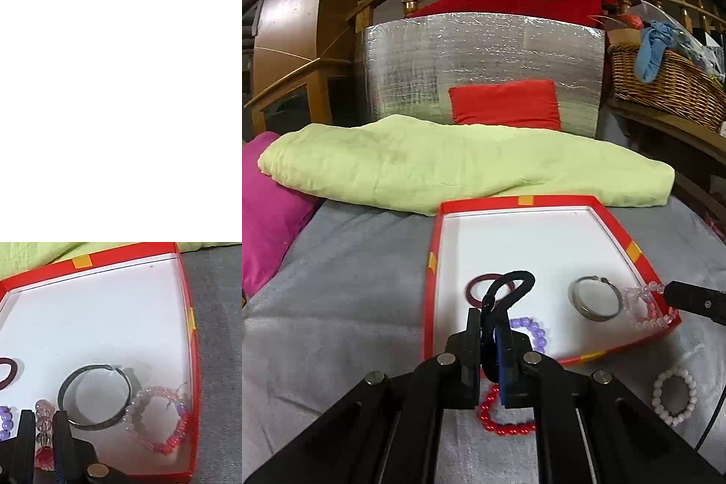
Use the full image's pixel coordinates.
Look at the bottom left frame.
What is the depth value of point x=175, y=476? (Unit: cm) 15.6 cm
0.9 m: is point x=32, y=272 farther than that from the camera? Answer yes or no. no
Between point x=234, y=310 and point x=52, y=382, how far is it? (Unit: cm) 19.6 cm
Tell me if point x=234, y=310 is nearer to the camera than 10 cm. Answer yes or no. no
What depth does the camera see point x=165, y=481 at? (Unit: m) 0.168 m
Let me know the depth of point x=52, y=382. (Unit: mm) 253 mm
